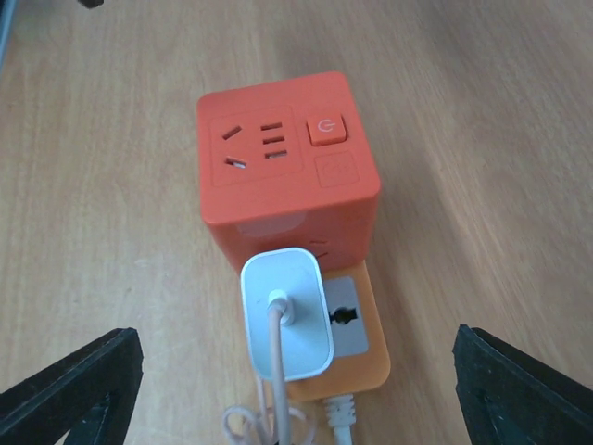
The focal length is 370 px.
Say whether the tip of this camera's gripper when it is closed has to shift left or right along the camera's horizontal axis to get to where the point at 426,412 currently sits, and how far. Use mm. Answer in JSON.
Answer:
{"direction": "right", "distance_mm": 61}

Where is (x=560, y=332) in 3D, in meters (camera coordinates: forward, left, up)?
(0.176, -0.130, -0.055)

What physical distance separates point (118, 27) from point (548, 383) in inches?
14.38

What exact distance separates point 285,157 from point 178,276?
11.7cm

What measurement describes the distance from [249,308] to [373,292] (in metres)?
0.091

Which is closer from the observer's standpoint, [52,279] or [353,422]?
[353,422]

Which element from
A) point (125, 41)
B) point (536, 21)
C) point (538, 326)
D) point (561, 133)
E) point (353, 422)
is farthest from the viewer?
point (125, 41)

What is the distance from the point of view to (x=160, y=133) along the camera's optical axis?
0.252 metres

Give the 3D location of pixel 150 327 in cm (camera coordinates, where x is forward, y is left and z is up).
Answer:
(19.5, 7.7, -5.8)

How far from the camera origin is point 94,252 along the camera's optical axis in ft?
0.712

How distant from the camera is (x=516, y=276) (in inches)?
7.45

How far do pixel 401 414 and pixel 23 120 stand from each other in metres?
0.318

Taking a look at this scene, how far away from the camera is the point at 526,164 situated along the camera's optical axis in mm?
217

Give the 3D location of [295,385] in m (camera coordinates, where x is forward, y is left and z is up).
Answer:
(0.152, -0.001, -0.069)

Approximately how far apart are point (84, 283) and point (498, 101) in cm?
28.2

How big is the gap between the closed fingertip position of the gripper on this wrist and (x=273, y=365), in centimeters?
0.9

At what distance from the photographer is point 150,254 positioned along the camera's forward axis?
0.699 feet

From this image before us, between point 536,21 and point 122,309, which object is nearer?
point 122,309

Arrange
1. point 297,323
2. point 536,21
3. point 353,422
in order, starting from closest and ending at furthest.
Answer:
1. point 297,323
2. point 353,422
3. point 536,21

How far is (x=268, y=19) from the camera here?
294 mm

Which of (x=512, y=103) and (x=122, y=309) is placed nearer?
(x=122, y=309)

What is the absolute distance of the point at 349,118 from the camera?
0.129m

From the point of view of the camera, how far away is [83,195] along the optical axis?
236 mm

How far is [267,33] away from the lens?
28.6cm

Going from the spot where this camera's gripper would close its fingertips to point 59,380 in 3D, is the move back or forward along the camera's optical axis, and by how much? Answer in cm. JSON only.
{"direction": "back", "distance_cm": 3.0}

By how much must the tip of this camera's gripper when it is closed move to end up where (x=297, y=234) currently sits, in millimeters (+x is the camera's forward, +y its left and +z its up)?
(33, -1, 29)

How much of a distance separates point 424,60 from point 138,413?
0.282 metres
